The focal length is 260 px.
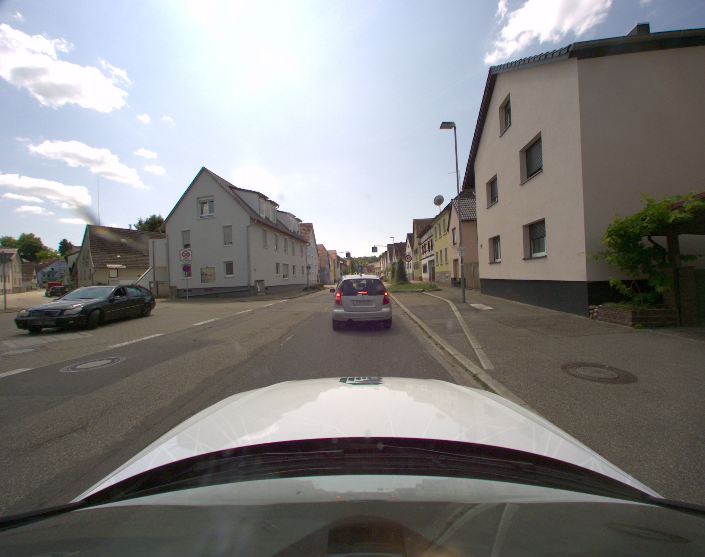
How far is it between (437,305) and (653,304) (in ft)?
22.4

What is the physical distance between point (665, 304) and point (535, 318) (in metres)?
2.47

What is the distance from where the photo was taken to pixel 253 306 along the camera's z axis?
15.2 metres

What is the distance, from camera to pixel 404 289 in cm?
2217

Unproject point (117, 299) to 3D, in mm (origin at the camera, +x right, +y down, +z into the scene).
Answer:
(-8794, 808, 9651)

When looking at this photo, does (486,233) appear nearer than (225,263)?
Yes

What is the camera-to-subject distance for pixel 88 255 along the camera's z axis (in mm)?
34735

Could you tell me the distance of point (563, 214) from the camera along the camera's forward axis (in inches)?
302

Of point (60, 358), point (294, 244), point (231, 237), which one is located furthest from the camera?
point (294, 244)

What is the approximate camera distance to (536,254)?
965 cm

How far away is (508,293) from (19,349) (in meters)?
15.4

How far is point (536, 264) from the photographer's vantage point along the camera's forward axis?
9200 mm

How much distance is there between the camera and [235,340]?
6.46 meters

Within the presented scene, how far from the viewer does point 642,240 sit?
6744 mm

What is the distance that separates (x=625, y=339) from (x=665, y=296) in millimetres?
2295

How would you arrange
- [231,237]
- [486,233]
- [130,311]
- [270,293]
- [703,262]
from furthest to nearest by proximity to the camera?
[270,293]
[231,237]
[486,233]
[130,311]
[703,262]

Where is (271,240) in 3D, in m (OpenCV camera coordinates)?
(-8.55, -3.53, 26.07)

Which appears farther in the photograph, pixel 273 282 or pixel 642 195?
pixel 273 282

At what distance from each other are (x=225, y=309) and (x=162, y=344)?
7.77 meters

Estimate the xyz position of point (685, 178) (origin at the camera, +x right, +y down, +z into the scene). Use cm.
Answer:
(825, -245, 664)

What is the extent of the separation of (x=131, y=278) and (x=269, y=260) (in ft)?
58.3

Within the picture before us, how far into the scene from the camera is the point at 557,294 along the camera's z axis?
26.9 feet

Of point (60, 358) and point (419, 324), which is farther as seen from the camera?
point (419, 324)
